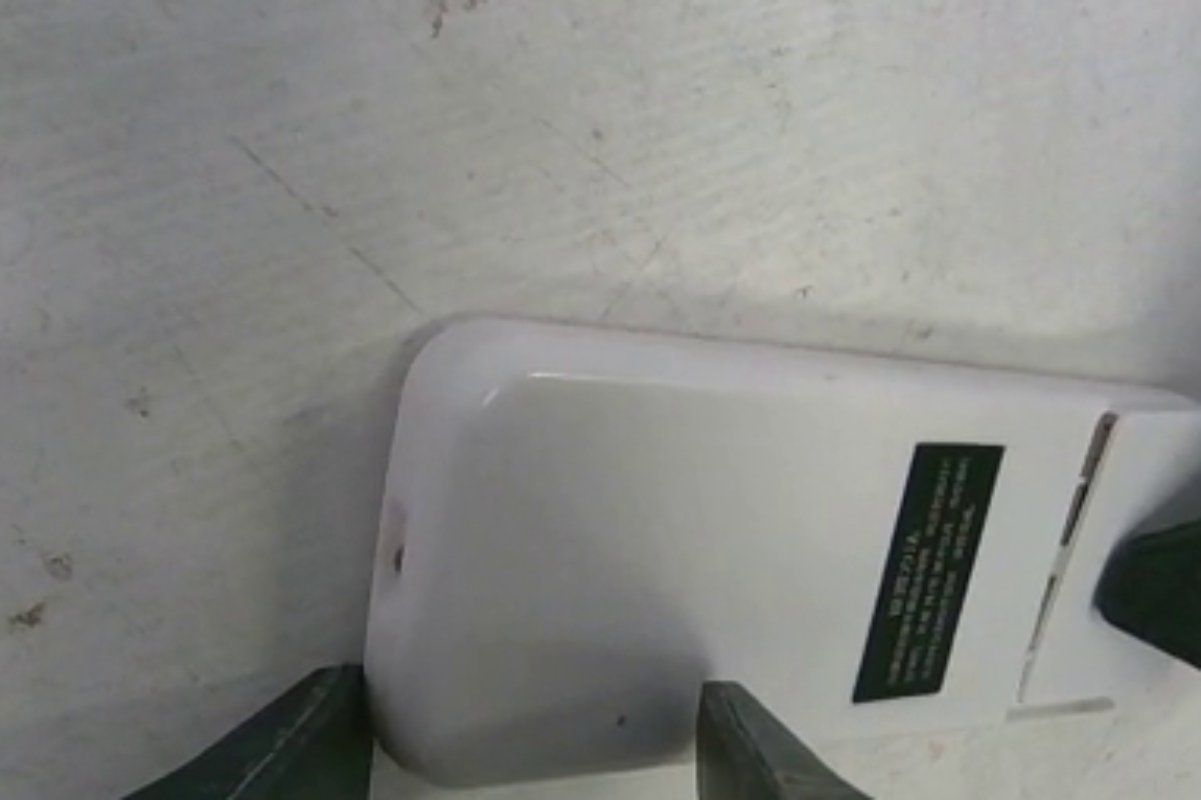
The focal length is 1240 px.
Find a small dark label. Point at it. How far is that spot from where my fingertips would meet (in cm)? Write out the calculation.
Where the fingertips would meet: at (528, 702), depth ≈ 14.9 cm
Small dark label: at (942, 512), depth ≈ 16.2 cm
Ahead = object depth − fingertip depth = 16.2 − 14.9 = 1.3 cm
Right of the fingertips ≈ 5.4 cm
Down from the fingertips ≈ -2.3 cm
Total distance = √(ahead² + right² + down²) = √(1.3² + 5.4² + (-2.3)²) = 6.0 cm
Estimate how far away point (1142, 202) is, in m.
0.186
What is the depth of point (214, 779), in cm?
10.5
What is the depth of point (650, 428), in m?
0.136
